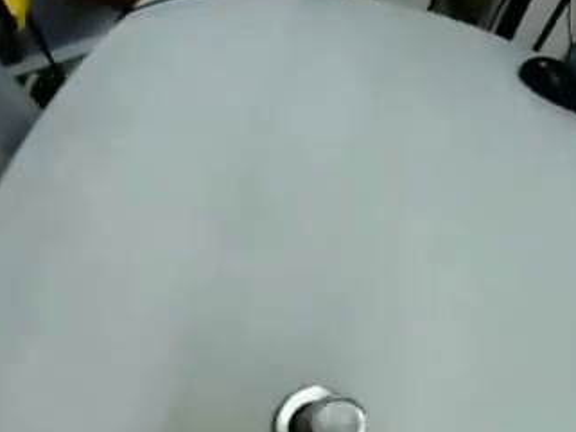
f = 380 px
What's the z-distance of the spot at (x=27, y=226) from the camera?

20.2 centimetres.

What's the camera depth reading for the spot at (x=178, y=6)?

35.6 centimetres.

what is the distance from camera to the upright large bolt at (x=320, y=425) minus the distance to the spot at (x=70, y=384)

-5.8 centimetres.

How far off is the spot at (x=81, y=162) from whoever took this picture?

23.0 centimetres.

